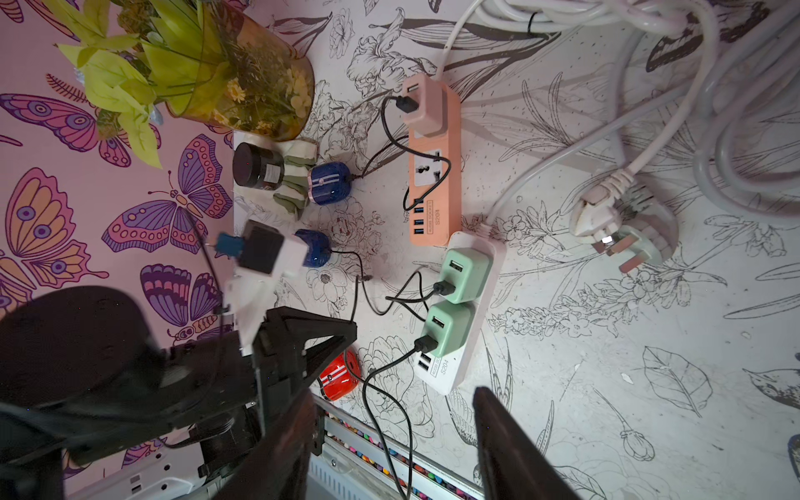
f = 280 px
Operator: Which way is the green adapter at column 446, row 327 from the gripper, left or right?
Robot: Right
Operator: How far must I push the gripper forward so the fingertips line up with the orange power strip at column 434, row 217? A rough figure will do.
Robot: Approx. 22 cm
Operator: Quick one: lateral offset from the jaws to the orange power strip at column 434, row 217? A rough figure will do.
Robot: Right: 4 cm
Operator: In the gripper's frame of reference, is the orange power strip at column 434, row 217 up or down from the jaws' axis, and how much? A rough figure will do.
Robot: Down: 2 cm
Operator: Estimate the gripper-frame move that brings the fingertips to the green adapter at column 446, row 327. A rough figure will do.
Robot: Right: 4 cm; down: 8 cm; forward: 12 cm
